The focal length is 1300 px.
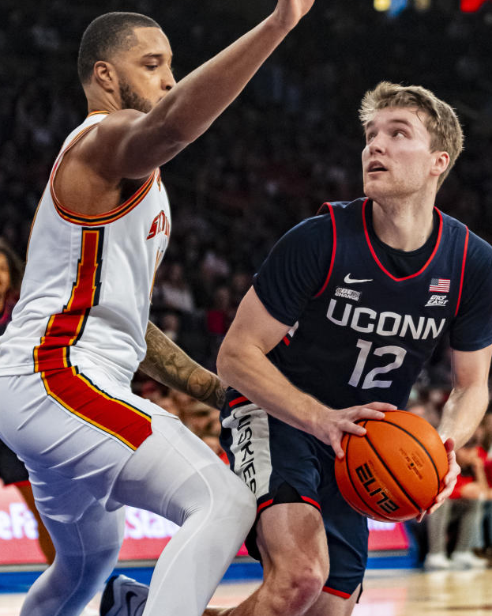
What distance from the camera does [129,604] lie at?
446 cm

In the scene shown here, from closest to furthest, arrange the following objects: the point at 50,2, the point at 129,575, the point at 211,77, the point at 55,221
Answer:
1. the point at 211,77
2. the point at 55,221
3. the point at 129,575
4. the point at 50,2

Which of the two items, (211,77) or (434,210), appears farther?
(434,210)

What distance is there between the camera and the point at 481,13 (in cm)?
3000

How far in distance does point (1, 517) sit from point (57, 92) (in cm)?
1271

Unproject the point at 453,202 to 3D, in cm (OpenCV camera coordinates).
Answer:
(403, -204, 2525)

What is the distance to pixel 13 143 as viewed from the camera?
21.1 m

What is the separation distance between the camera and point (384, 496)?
12.6 feet

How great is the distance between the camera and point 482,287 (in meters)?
4.40

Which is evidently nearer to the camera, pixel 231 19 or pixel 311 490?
pixel 311 490

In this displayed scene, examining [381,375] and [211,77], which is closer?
[211,77]

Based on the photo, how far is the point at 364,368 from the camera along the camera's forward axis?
432cm

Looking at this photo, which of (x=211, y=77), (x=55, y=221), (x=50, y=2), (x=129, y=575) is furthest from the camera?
(x=50, y=2)

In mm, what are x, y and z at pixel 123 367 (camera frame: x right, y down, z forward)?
(-373, 180, 3942)

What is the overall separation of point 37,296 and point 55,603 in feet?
3.34

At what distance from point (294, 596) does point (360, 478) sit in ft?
1.31

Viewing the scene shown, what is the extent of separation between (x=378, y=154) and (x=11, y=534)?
817 centimetres

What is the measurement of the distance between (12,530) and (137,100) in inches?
325

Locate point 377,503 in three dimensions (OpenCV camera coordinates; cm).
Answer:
(40, 59, 388)

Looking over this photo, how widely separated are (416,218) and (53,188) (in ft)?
4.09

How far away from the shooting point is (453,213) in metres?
25.0

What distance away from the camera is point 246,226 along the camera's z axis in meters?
21.9

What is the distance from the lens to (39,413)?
3738mm
